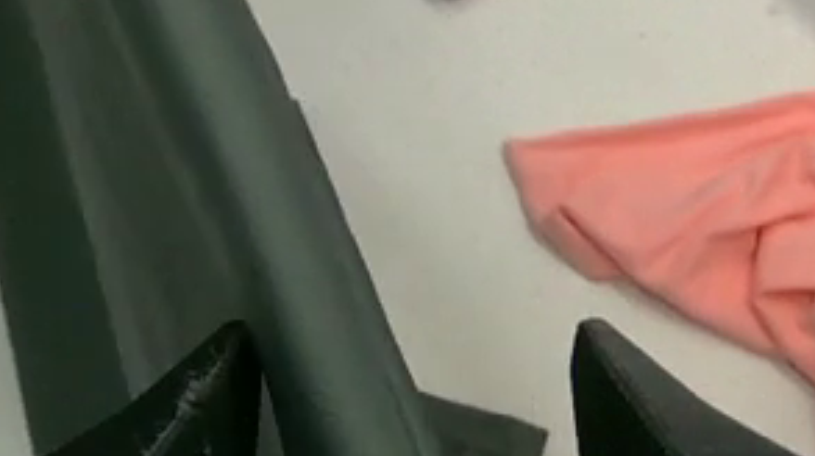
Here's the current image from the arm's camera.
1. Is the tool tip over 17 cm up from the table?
Yep
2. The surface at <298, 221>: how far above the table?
Its height is 36.4 cm.
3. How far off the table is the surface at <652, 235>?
It's 2.2 cm up.
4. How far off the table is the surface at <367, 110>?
It's 0.0 cm up.
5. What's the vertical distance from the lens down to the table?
It's 48.1 cm up.
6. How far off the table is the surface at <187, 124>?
Its height is 36.7 cm.
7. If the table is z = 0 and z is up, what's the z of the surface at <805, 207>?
Its height is 3.0 cm.
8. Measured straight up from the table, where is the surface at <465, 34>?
It's 0.0 cm up.
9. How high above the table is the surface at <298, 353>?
Its height is 35.8 cm.
